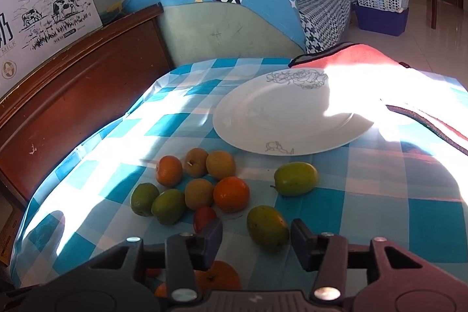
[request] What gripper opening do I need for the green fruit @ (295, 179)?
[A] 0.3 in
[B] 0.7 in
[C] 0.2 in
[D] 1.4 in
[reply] D
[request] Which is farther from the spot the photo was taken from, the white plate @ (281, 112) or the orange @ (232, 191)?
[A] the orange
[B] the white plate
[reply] B
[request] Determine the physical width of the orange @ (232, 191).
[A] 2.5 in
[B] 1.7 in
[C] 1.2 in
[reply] C
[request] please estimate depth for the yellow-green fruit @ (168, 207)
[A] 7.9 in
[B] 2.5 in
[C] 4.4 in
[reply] A
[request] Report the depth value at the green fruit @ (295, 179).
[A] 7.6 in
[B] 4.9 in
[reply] A
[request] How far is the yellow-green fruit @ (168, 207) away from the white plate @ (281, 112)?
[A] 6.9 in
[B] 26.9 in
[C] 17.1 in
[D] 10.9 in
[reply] A
